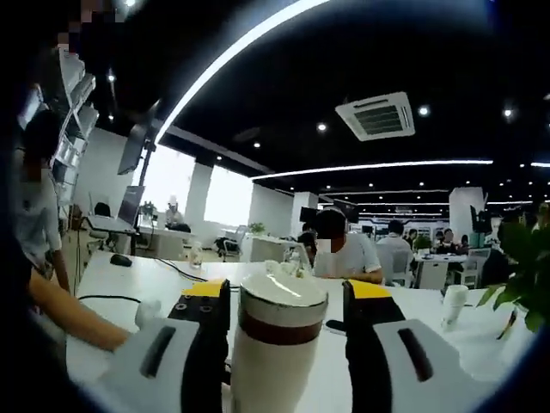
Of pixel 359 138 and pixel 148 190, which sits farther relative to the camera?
pixel 148 190

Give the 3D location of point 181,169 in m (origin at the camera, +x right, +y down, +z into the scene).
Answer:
(-2.613, -0.790, 4.072)

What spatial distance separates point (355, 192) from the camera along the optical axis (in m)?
5.179

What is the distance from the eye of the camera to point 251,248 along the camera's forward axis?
3.728 m

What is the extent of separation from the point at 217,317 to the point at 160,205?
4578 mm

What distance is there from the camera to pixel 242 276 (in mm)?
819

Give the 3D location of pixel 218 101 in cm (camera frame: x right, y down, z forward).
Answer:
(-110.3, -167.3, 260.2)

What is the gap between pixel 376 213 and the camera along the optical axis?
17.235 ft

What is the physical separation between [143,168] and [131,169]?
204 mm

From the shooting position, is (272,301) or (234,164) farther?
(234,164)

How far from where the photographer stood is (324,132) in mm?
3150

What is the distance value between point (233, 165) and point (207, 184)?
0.959 m

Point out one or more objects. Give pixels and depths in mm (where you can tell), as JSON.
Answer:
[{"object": "plant", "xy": [524, 275]}, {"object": "lid", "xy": [282, 301], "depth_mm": 81}, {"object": "table", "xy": [339, 303], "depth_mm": 592}]

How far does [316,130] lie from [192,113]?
240.1cm

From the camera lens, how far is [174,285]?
498 mm

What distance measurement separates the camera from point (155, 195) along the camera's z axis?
3.512m

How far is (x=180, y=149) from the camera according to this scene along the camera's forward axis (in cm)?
401.5

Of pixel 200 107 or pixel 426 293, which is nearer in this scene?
pixel 426 293
